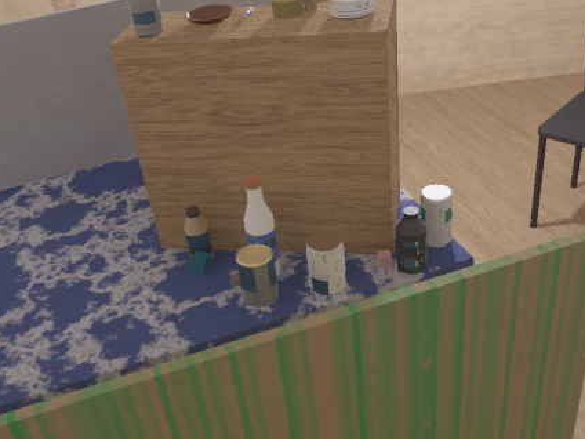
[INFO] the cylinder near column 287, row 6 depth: 134 centimeters.
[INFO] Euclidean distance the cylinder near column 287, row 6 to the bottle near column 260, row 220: 41 centimeters.
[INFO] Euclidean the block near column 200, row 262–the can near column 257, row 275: 19 centimeters.
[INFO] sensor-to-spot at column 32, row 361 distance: 133 centimeters.
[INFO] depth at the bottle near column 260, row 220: 139 centimeters.
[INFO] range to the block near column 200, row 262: 149 centimeters.
